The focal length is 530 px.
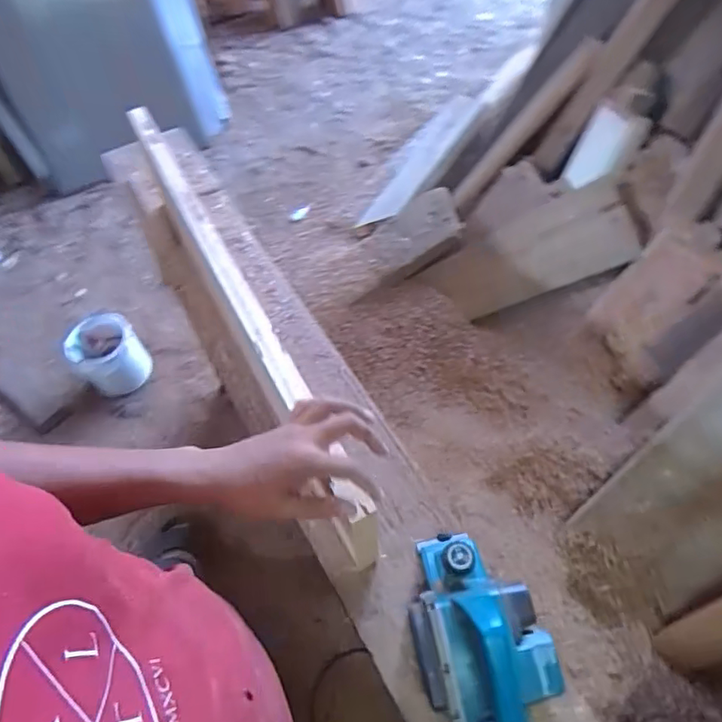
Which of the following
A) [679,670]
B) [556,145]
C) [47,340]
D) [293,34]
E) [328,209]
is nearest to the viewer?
[679,670]

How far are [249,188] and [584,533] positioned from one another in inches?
69.57

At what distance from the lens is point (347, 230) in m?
1.832

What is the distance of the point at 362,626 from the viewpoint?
2.308 feet

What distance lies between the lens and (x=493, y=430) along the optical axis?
132.1cm

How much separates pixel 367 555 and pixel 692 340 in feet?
2.620

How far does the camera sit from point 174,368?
1.706 metres

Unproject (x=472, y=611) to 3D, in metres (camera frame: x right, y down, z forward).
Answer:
(0.125, 0.283, 0.593)

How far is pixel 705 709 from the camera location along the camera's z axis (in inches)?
37.25

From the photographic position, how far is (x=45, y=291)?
1.841 meters

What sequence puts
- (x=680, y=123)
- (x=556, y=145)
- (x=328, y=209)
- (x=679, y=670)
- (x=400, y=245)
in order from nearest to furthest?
(x=679, y=670), (x=680, y=123), (x=556, y=145), (x=400, y=245), (x=328, y=209)

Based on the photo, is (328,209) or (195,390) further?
(328,209)

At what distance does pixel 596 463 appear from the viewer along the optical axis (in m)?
1.080

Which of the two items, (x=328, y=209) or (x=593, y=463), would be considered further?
(x=328, y=209)

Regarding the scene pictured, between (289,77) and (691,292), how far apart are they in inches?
80.47

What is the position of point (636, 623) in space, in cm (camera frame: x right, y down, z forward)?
(53.7, 51.2, 102.5)

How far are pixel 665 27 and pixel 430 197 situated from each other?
2.128ft

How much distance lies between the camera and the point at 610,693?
899 millimetres

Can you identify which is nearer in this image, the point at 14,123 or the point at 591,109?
the point at 591,109

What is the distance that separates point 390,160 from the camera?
203.9cm

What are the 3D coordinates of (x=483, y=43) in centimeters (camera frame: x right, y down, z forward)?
(57.1, -148.1, 245.1)

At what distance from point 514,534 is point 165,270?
933 millimetres

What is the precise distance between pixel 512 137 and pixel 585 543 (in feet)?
3.328
